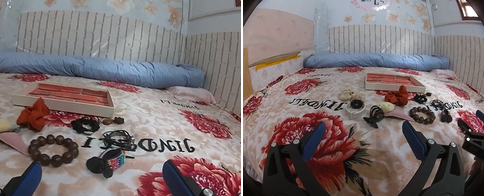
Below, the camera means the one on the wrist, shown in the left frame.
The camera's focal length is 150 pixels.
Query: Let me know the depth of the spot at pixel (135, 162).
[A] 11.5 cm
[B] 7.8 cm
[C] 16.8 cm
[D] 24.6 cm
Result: D
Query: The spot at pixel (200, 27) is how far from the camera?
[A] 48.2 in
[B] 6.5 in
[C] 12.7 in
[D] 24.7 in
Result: A
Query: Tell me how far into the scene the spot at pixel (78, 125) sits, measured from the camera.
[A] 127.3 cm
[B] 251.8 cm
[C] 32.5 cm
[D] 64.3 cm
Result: C
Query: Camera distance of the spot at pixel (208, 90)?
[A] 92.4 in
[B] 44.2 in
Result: B
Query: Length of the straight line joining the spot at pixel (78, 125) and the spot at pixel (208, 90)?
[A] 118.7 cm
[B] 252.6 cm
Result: A
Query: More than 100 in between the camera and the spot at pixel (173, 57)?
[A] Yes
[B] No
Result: B
